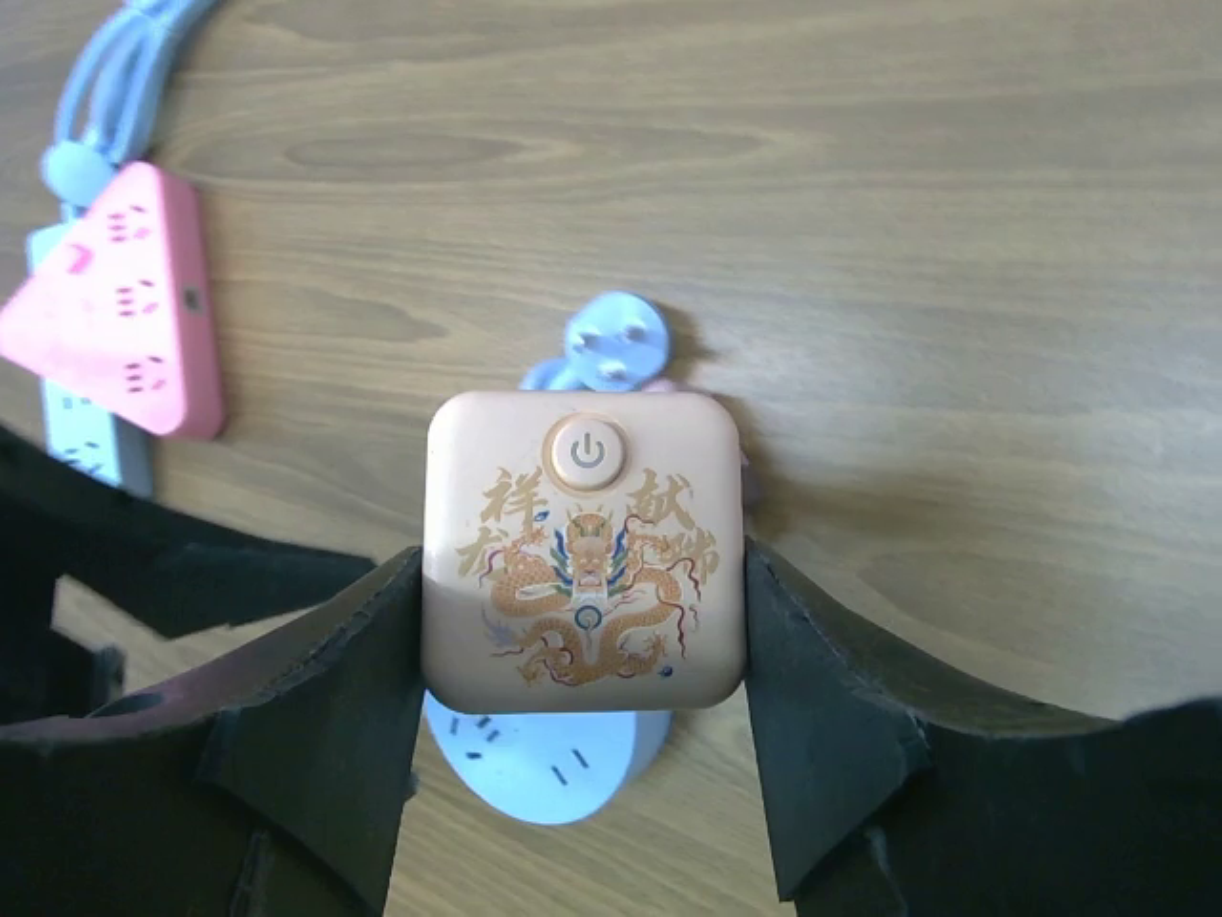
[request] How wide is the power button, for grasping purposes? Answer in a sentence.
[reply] From the image, the width of the power button is estimated at 1.2 centimeters.
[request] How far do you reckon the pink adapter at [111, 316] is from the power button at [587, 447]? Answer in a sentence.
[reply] The segment joining the pink adapter at [111, 316] and the power button at [587, 447] has a length of 38.3 centimeters.
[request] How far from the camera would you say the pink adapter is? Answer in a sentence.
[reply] Judging by eye, the pink adapter is 39.6 centimeters from the camera.
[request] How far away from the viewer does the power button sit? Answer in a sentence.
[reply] The distance from the camera to the power button is 12.7 centimeters.
